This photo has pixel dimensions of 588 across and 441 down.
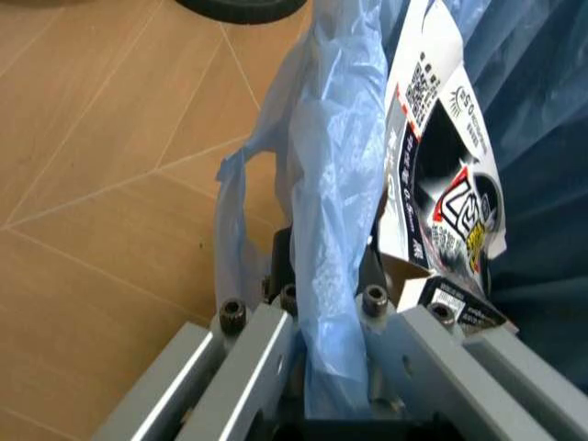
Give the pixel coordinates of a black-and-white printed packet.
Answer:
(446, 175)

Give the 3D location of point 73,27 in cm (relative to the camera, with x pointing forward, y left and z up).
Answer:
(55.6, 40.8, 27.2)

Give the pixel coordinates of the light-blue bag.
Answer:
[335,229]

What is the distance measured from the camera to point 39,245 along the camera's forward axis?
40.7 centimetres

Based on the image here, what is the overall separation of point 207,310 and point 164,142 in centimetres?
23.2

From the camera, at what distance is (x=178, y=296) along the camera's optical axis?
419 mm

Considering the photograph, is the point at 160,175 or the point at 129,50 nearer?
the point at 160,175

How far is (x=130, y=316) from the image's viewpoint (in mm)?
398

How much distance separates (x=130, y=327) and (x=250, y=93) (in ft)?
1.22

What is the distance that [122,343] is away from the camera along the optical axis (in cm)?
38.6

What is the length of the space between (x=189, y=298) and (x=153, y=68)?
34.5 cm

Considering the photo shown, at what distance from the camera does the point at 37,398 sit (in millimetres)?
349

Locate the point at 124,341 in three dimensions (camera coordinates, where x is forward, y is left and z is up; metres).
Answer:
(0.387, 0.217, -0.118)

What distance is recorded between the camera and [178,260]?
438mm

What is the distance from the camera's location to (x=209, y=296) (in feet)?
1.40

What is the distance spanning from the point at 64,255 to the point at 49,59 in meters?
0.29

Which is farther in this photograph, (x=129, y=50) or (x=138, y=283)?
(x=129, y=50)

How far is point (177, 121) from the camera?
1.719ft

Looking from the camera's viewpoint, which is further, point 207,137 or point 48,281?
point 207,137
